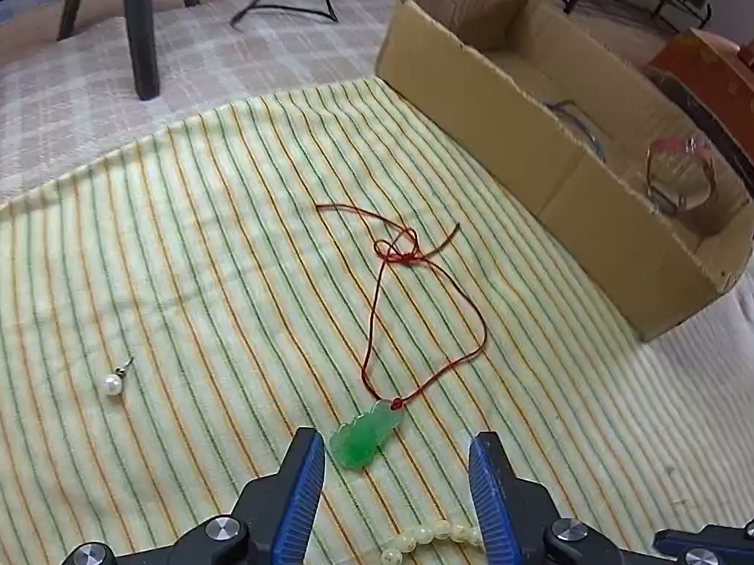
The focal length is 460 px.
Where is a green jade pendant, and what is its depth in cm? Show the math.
Pixel: (354, 446)
Opposite edges: (338, 464), (389, 401)
Apparent size = sqrt((389 - 338)^2 + (464 - 401)^2) = 81 px
Actual size: about 3.2 cm
Depth = focal length * actual size / apparent size = 460 * 3.2 / 81 = 18.2 cm
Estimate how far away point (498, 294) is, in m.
0.220
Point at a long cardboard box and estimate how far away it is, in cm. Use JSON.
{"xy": [481, 61], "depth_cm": 20.8}
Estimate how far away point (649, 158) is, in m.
0.279
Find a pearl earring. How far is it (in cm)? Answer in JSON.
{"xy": [111, 382], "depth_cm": 14.7}
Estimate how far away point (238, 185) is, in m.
0.205
